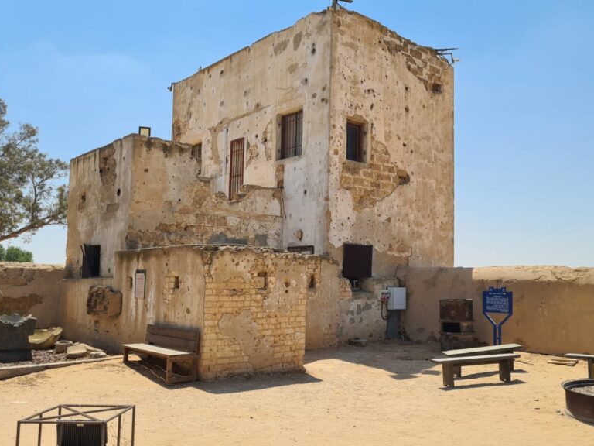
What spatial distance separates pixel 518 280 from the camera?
12.1m

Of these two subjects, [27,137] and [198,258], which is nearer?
[198,258]

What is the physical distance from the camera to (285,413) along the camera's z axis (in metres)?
7.05

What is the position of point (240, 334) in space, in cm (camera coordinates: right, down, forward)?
(-84, 168, 916)

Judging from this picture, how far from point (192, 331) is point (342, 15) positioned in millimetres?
9244

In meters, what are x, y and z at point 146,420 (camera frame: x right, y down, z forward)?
(-1.62, 2.13, 6.59)

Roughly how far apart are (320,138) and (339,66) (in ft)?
5.99

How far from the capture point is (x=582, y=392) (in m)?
6.57

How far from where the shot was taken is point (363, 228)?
48.9 ft

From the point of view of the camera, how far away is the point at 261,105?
16.7 meters

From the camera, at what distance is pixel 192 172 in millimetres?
13436

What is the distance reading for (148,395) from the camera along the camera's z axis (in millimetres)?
7842

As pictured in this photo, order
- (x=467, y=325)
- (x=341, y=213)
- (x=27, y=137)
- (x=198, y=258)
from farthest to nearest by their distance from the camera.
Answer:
1. (x=27, y=137)
2. (x=341, y=213)
3. (x=467, y=325)
4. (x=198, y=258)

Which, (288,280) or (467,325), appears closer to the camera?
(288,280)

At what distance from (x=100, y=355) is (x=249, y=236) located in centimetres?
492

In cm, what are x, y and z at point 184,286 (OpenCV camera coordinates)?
(-173, 98, 936)

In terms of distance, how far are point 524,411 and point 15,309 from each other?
10866mm

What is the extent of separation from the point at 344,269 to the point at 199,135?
7.48m

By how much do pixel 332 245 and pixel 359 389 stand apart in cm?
581

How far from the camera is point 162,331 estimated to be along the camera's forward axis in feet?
31.9

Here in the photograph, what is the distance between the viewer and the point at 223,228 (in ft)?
46.1

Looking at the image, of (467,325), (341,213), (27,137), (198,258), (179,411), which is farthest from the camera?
(27,137)

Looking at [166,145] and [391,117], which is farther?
[391,117]
